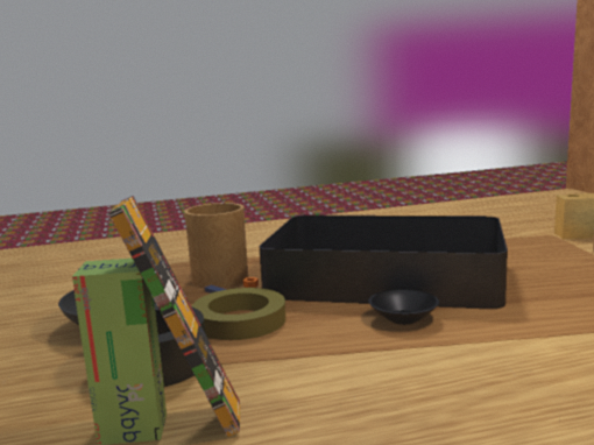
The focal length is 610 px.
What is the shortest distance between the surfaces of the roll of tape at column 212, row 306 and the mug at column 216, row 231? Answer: 79mm
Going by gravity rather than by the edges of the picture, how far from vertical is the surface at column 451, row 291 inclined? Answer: 0 deg
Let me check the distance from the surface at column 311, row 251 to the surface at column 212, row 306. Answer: 147mm
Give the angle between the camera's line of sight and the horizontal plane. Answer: 13 deg
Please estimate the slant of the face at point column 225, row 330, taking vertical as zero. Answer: 0 deg
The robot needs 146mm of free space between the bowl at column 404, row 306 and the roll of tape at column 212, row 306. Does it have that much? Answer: no
